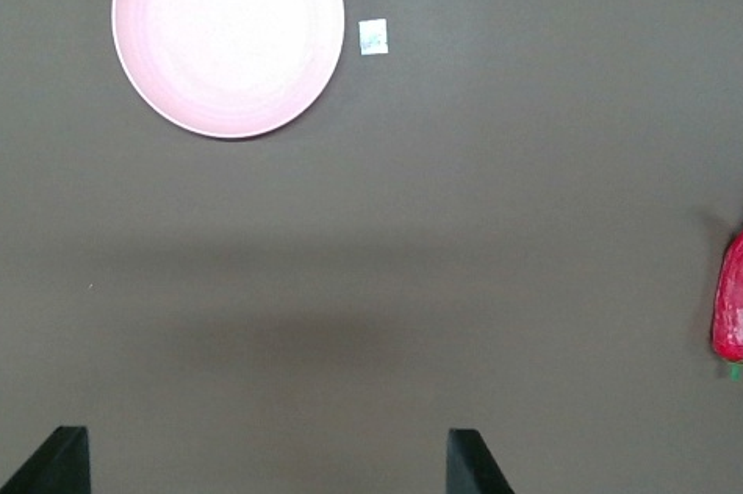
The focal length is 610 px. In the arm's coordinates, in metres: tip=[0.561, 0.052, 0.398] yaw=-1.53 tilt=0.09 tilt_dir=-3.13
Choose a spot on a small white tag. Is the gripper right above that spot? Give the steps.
Small white tag: pixel (374, 38)
Spot straight below the gripper: (298, 204)
Gap right in the image ≈ 0.073 m
Gap up in the image ≈ 0.148 m
Image right, in the arm's axes = (cos(yaw), sin(yaw)) = (cos(-1.53), sin(-1.53)) = (0.041, -0.999)
Image up, in the arm's axes = (-sin(yaw), cos(yaw)) = (0.999, 0.041)
Move = gap right × image right + gap up × image up = 0.073 × (0.041, -0.999) + 0.148 × (0.999, 0.041) = (0.151, -0.067) m
New position = tip + move = (0.561, 0.052) + (0.151, -0.067) = (0.712, -0.015) m
Distance to move = √(0.151² + (-0.067)²) = 0.165 m
Lined up (within 0.02 m)? 0.165 ≥ 0.02, so no
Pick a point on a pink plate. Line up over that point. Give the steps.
Pink plate: pixel (229, 14)
Spot straight below the gripper: (298, 204)
Gap right in the image ≈ -0.056 m
Gap up in the image ≈ 0.170 m
Image right, in the arm's axes = (cos(yaw), sin(yaw)) = (cos(-1.53), sin(-1.53)) = (0.041, -0.999)
Image up, in the arm's axes = (-sin(yaw), cos(yaw)) = (0.999, 0.041)
Move = gap right × image right + gap up × image up = -0.056 × (0.041, -0.999) + 0.170 × (0.999, 0.041) = (0.168, 0.063) m
New position = tip + move = (0.561, 0.052) + (0.168, 0.063) = (0.729, 0.115) m
Distance to move = √(0.168² + 0.063²) = 0.179 m
Lined up before moving (within 0.02 m)? 0.179 ≥ 0.02, so no
